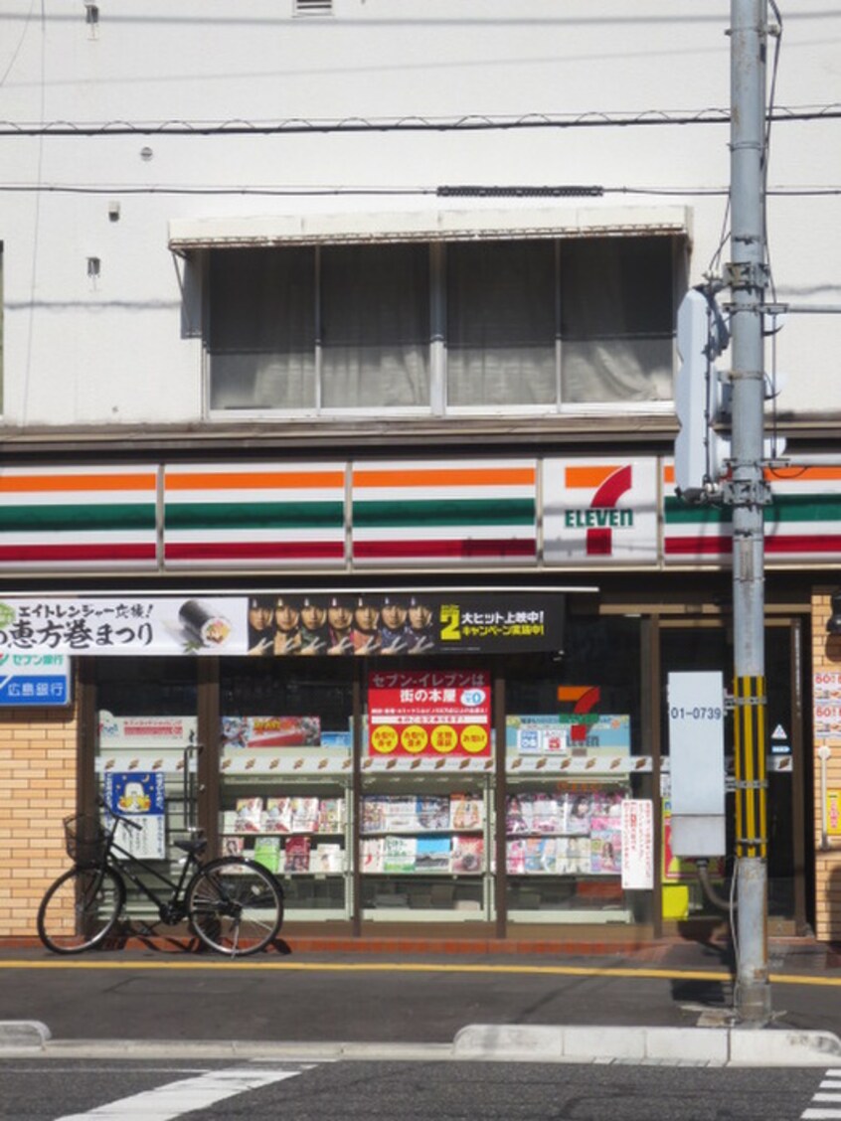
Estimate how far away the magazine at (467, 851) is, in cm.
1648.4
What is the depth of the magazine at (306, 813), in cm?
1659.4
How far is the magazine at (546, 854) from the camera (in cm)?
1640.6
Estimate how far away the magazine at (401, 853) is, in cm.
1650.0
